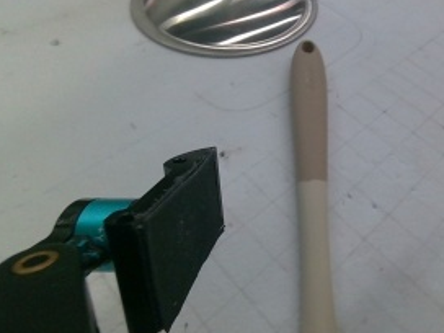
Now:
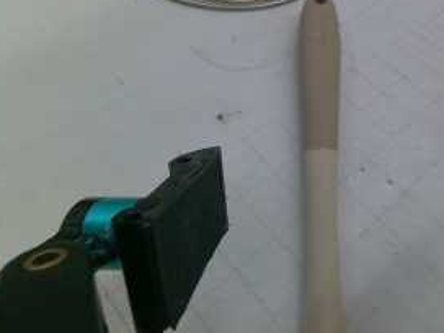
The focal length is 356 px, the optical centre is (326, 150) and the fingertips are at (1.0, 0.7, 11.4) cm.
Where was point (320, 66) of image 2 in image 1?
[310, 105]
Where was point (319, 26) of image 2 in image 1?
[307, 74]
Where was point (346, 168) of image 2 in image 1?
[335, 196]
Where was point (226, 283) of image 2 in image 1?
[233, 301]
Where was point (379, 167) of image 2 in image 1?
[364, 193]
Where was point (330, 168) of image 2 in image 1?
[321, 196]
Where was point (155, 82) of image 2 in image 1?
[163, 125]
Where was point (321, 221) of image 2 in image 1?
[315, 244]
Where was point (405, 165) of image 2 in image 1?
[387, 190]
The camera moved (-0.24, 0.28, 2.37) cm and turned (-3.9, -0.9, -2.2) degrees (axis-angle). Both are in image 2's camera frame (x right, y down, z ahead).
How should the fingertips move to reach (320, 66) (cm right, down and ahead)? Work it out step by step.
Same point in image 1: (310, 105)
Lens distortion: small
With the camera's turn undone = (310, 105) rotated by (3.9, 0.9, 2.2) degrees = (318, 80)
Parallax in y = 80 − 66 = 14 px
Pixels from centre = 80 − 150 = -70 px
Depth = (focal length × move down − pixels from centre × move ahead) / parallax = (356 × 0.28 − (-70) × 2.37) / 14 = (99.68 − (-165.9)) / 14 = 265.58 / 14 = 19.0 cm
Right of the camera = (x − centre x) × depth / focal length = (320 − 326) × 19.0 / 356 = -0.3 cm
Down from the camera = (y − centre y) × depth / focal length = (66 − 150) × 19.0 / 356 = -4.5 cm
Offset = (right, down, depth) − fingertips = (-0.3, -4.5, 19.0) − (1.0, 0.7, 11.4) = (-1.3, -5.2, 7.6) cm
Would the fingertips close on that exact spot? no
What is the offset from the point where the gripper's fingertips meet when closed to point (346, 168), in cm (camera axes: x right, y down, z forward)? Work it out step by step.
Same point in image 1: (335, 196)
Lens distortion: small
With the camera's turn undone = (335, 196) rotated by (3.9, 0.9, 2.2) degrees = (339, 172)
Parallax in x = 339 − 346 = -7 px, too small to triangulate
Depth by eye ≈ 17.1 cm
Right of the camera = (x − centre x) × depth / focal length = (346 − 326) × 17.1 / 356 = 1.0 cm
Down from the camera = (y − centre y) × depth / focal length = (168 − 150) × 17.1 / 356 = 0.9 cm
Offset = (right, down, depth) − fingertips = (1.0, 0.9, 17.1) − (1.0, 0.7, 11.4) = (0.0, 0.2, 5.7) cm
Would the fingertips close on that exact spot? no
